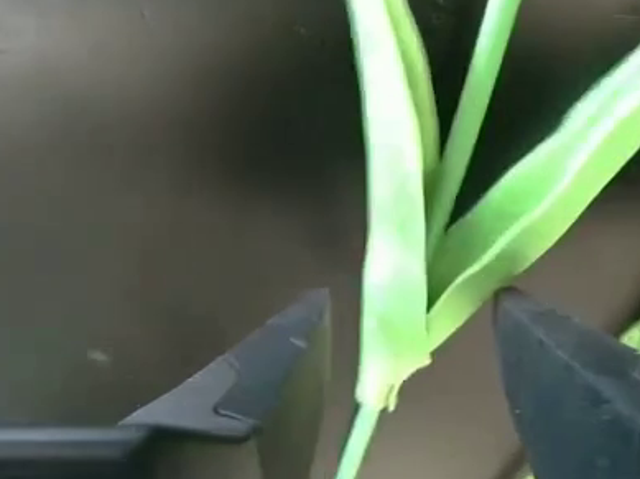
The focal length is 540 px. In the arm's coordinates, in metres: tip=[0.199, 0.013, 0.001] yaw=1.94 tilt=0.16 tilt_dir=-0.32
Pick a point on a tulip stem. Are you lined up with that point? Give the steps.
Tulip stem: pixel (374, 377)
Where the gripper would land: (425, 315)
Error right in the picture ≈ -0.009 m
Error up in the picture ≈ -0.005 m
Picture right, in the arm's axes = (cos(yaw), sin(yaw)) = (cos(1.94), sin(1.94)) = (-0.361, 0.933)
Picture up, in the arm's axes = (-sin(yaw), cos(yaw)) = (-0.933, -0.361)
Move = error right × picture right + error up × picture up = -0.009 × (-0.361, 0.933) + (-0.005) × (-0.933, -0.361) = (0.008, -0.007) m
New position = tip + move = (0.199, 0.013) + (0.008, -0.007) = (0.207, 0.006) m
Length of the move = √(0.008² + (-0.007)²) = 0.011 m
Lined up (within 0.02 m)? 0.011 < 0.02, so yes
